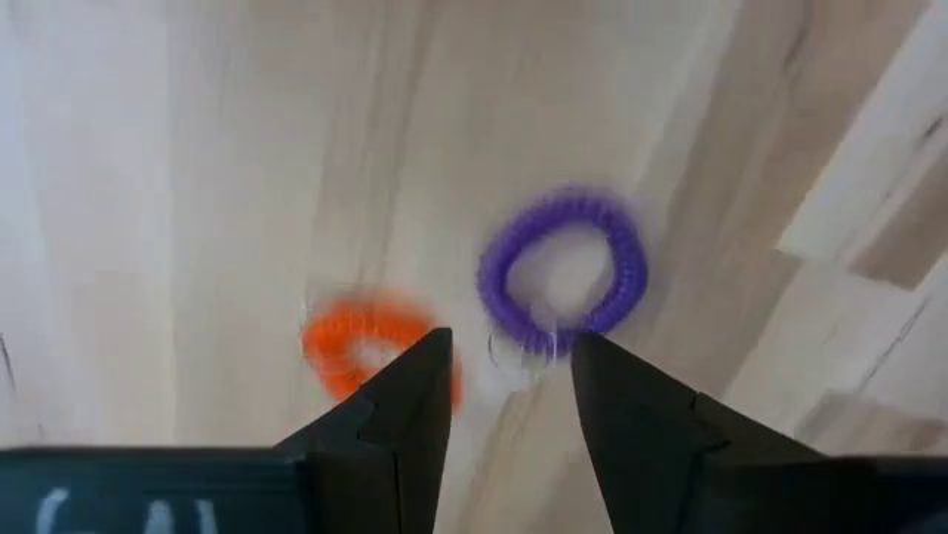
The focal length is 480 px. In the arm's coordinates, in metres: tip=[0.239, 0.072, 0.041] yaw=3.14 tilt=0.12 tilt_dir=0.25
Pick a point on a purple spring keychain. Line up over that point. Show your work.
Purple spring keychain: pixel (573, 206)
Where the gripper would land: (527, 278)
Gap right in the picture: about 0.013 m
Gap up in the picture: about 0.024 m
Picture right, in the arm's axes = (cos(yaw), sin(yaw)) = (cos(3.14), sin(3.14)) = (-1.000, 0.002)
Picture up, in the arm's axes = (-sin(yaw), cos(yaw)) = (-0.002, -1.000)
Move = gap right * picture right + gap up * picture up = 0.013 * (-1.000, 0.002) + 0.024 * (-0.002, -1.000) = (-0.013, -0.024) m
Target = tip + move = (0.239, 0.072) + (-0.013, -0.024) = (0.226, 0.048) m
Length of the move = sqrt((-0.013)^2 + (-0.024)^2) = 0.027 m
Lined up before the move (within 0.02 m)? 0.027 >= 0.02, so no
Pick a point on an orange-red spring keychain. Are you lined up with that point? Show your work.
Orange-red spring keychain: pixel (382, 319)
Where the gripper would land: (527, 278)
Gap right in the picture: about -0.049 m
Gap up in the picture: about -0.016 m
Picture right, in the arm's axes = (cos(yaw), sin(yaw)) = (cos(3.14), sin(3.14)) = (-1.000, 0.002)
Picture up, in the arm's axes = (-sin(yaw), cos(yaw)) = (-0.002, -1.000)
Move = gap right * picture right + gap up * picture up = -0.049 * (-1.000, 0.002) + (-0.016) * (-0.002, -1.000) = (0.049, 0.016) m
Target = tip + move = (0.239, 0.072) + (0.049, 0.016) = (0.288, 0.088) m
Length of the move = sqrt(0.049^2 + 0.016^2) = 0.052 m
Lined up (within 0.02 m)? 0.052 >= 0.02, so no
